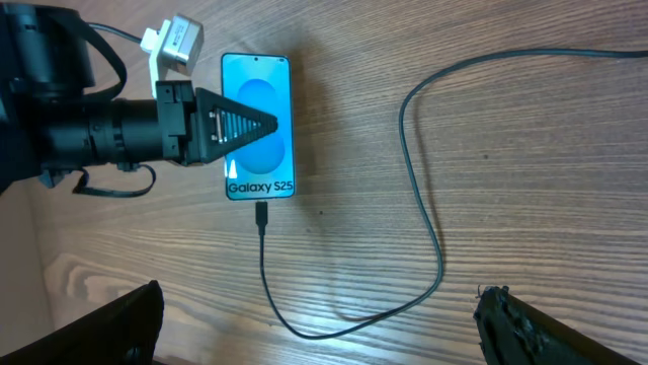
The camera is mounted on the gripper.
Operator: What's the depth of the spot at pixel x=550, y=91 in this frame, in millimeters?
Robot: ~242 mm.
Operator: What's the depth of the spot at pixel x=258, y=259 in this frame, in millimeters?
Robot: ~411 mm.
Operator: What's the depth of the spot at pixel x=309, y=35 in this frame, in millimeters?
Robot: ~340 mm.
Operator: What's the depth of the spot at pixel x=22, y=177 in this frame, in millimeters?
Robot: ~241 mm.
